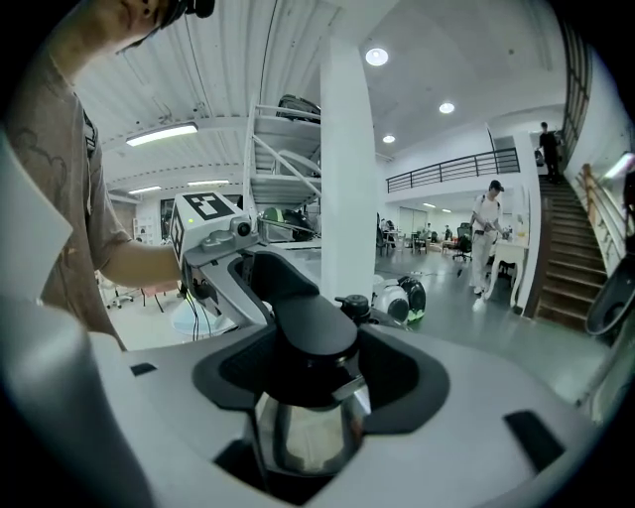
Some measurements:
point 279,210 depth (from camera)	93.2 centimeters
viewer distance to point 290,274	17.7 centimeters
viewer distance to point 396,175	619.1 centimeters
